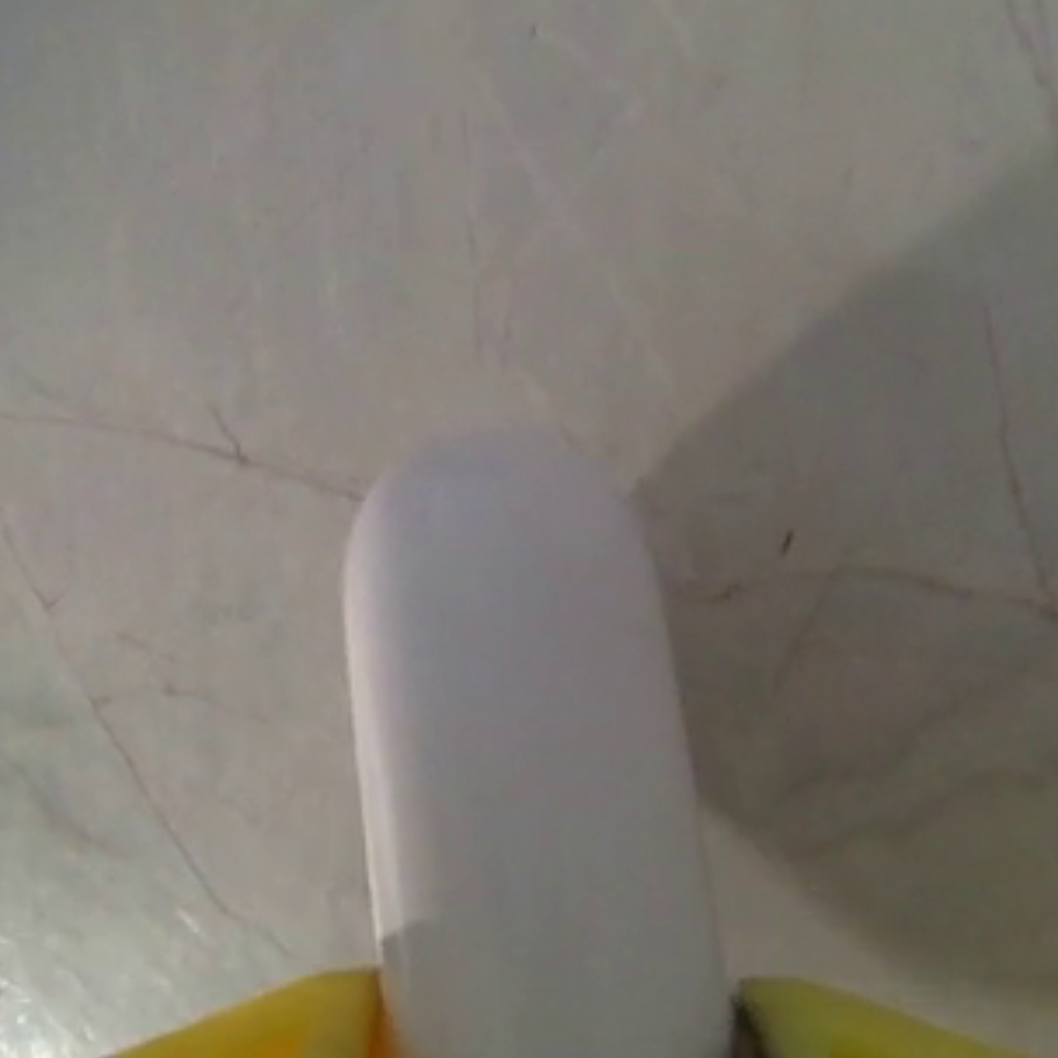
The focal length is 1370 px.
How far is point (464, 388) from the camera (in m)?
0.131
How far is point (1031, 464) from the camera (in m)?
0.101
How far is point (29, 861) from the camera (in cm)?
17.5
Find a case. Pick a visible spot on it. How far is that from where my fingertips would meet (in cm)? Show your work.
Where the fingertips would meet: at (566, 1049), depth ~ 9.3 cm
Case: at (527, 840), depth ~ 8.2 cm
Ahead = object depth - fingertip depth = 8.2 - 9.3 = -1.1 cm
Right of the fingertips ~ -0.2 cm
Down from the fingertips ~ -1.7 cm
Total distance = sqrt(ahead**2 + right**2 + down**2) = sqrt((-1.1)**2 + (-0.2)**2 + (-1.7)**2) = 2.0 cm
